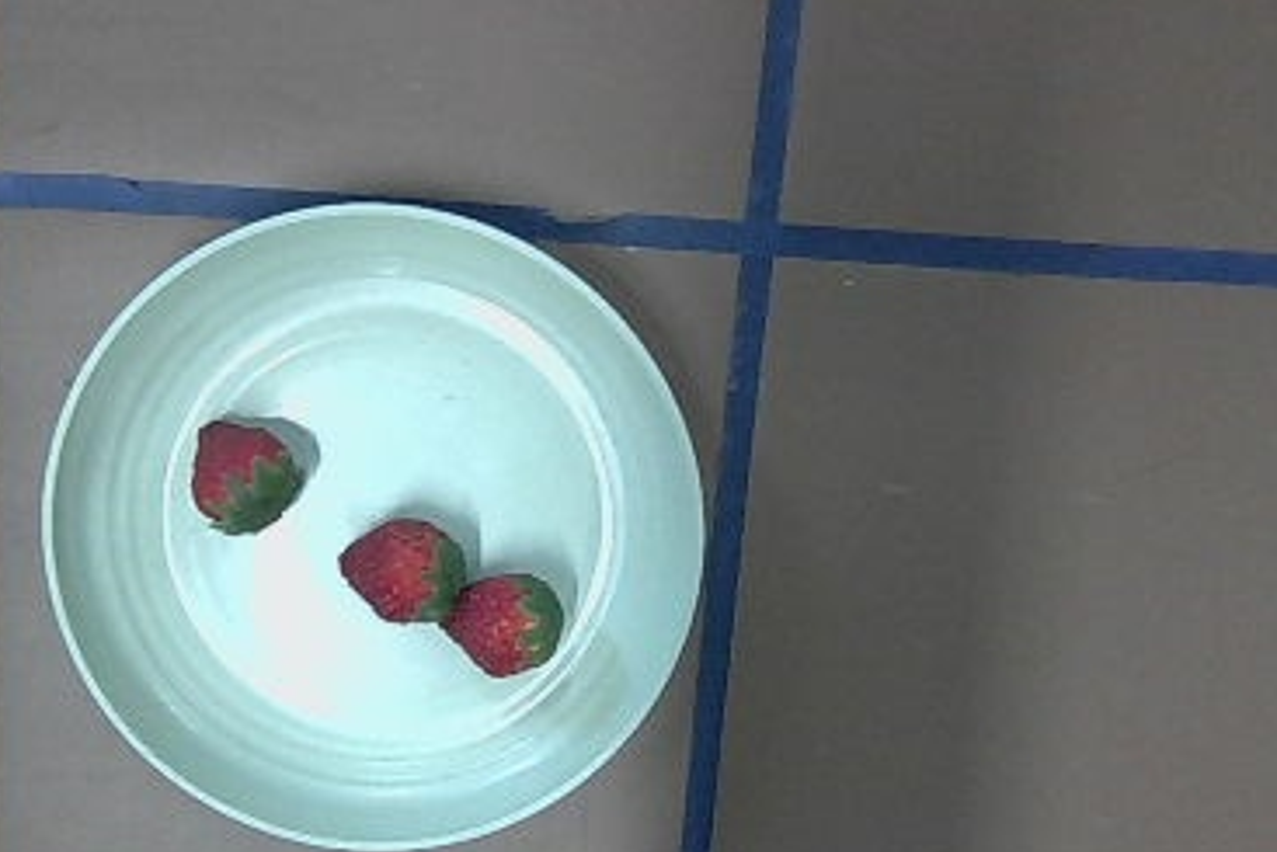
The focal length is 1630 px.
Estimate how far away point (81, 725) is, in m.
0.526
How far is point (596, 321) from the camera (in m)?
0.473
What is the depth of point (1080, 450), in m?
0.498
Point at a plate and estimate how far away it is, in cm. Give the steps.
Position in the image: (151, 679)
Endpoints: (43, 526), (704, 526)
Span in pixels = 704 − 43 = 661 px
Real span ≈ 19.7 cm
Depth = focal length × real span / span in pixels = 1630 × 19.7 / 661 = 48.6 cm
